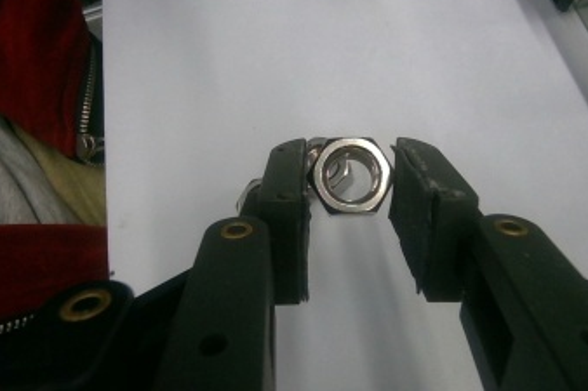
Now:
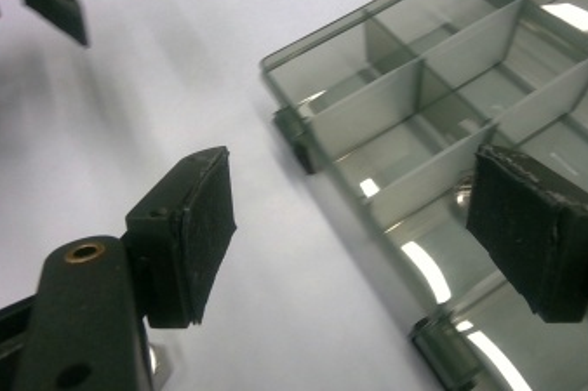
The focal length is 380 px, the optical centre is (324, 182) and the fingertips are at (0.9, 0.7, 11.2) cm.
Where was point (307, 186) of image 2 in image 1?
[548, 25]
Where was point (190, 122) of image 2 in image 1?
out of view
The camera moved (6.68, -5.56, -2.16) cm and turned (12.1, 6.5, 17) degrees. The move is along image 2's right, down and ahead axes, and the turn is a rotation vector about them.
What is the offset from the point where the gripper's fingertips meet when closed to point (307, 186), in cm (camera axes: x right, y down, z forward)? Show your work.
In image 1: (548, 25)
Lens distortion: small
Corrected for the turn = (548, 25) rotated by (-12.1, -6.5, -17) degrees = (443, 72)
Parallax in x = 443 − 307 = 136 px
Pixels from centre = 443 − 324 = 119 px
Depth = (focal length × move right − pixels from centre × move ahead) ÷ parallax = (380 × 6.68 − 119 × (-2.16)) ÷ 136 = (2538.4 − (-257.04)) ÷ 136 = 2795.44 ÷ 136 = 20.6 cm
Right of the camera = (x − centre x) × depth ÷ focal length = (307 − 324) × 20.6 ÷ 380 = -0.9 cm
Down from the camera = (y − centre y) × depth ÷ focal length = (186 − 182) × 20.6 ÷ 380 = 0.2 cm
Offset = (right, down, depth) − fingertips = (-0.9, 0.2, 20.6) − (0.9, 0.7, 11.2) = (-1.8, -0.5, 9.4) cm
Between the fingers? no
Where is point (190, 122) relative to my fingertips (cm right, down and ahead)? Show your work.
In image 1: out of view, so can't triangulate
Depth ≈ 23.8 cm
Right of the camera = (x − centre x) × depth ÷ focal length = (190 − 324) × 23.8 ÷ 380 = -8.4 cm
Down from the camera = (y − centre y) × depth ÷ focal length = (122 − 182) × 23.8 ÷ 380 = -3.8 cm
Offset = (right, down, depth) − fingertips = (-8.4, -3.8, 23.8) − (0.9, 0.7, 11.2) = (-9.3, -4.5, 12.6) cm
Between the fingers? no
